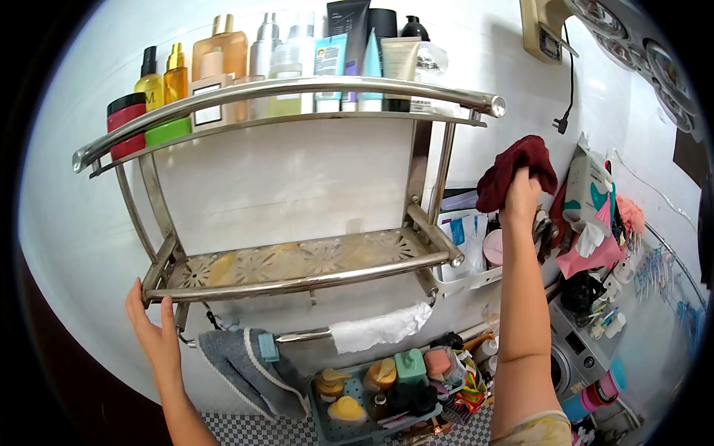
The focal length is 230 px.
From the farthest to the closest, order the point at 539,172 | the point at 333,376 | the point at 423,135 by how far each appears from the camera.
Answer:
the point at 333,376 → the point at 423,135 → the point at 539,172

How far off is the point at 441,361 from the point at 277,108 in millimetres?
765

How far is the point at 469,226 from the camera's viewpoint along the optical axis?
43.0 cm

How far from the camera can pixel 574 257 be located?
614 mm

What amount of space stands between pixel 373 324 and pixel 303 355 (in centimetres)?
44.4

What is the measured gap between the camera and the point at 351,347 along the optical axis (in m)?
0.364

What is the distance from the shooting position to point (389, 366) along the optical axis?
440 millimetres

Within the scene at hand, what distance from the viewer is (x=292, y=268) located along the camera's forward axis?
0.317 meters

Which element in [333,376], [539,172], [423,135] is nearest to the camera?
[539,172]

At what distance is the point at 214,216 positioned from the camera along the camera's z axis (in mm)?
308

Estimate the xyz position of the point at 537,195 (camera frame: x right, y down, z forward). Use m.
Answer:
(0.227, -0.049, 0.243)

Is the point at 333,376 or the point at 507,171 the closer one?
the point at 507,171

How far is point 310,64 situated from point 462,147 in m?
0.302

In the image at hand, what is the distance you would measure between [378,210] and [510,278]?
9.53 inches

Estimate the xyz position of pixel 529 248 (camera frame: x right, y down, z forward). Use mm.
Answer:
(211, 22, 248)

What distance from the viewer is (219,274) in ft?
0.957

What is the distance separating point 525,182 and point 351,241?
28.2cm

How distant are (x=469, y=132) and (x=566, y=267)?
2.222 ft

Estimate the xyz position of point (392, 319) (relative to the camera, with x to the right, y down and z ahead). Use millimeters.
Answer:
(39, 149, 365)

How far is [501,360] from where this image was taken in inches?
9.90

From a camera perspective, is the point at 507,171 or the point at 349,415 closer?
the point at 507,171

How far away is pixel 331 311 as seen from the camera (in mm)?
539
